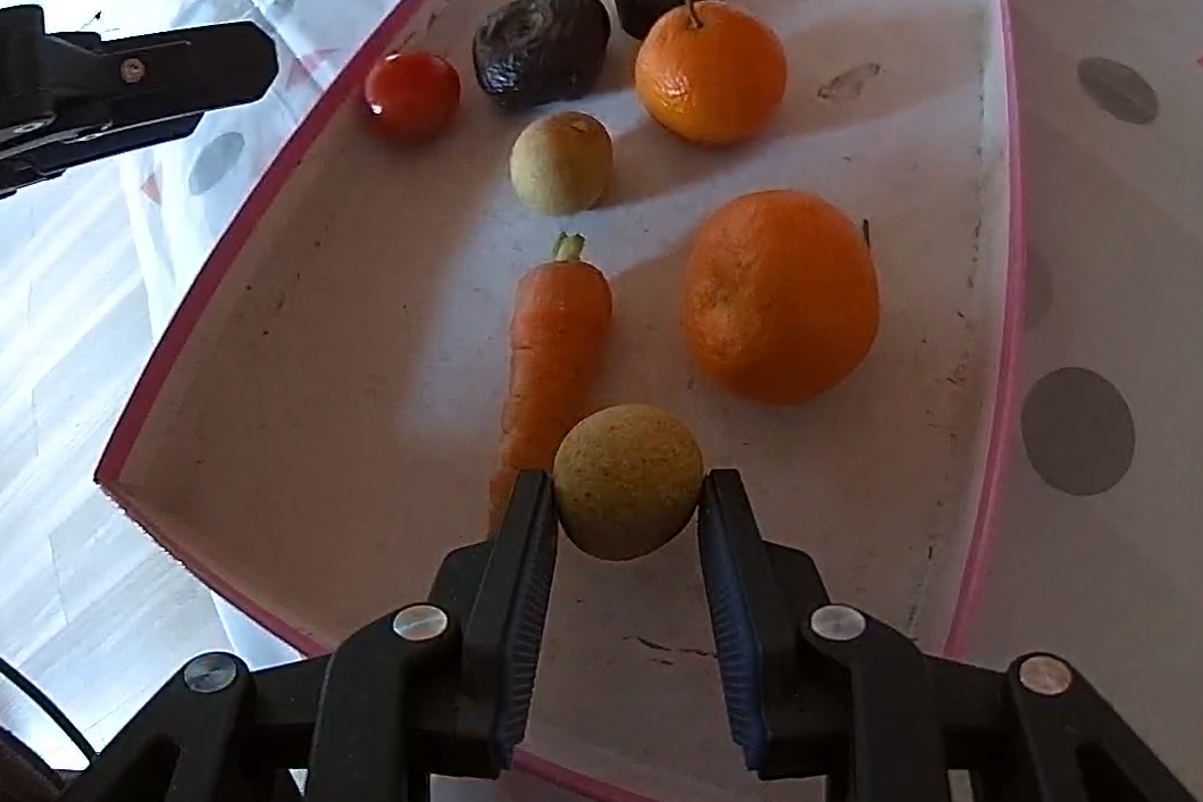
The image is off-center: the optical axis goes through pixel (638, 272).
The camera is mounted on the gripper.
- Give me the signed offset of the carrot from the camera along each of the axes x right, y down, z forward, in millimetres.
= [-13, 3, 145]
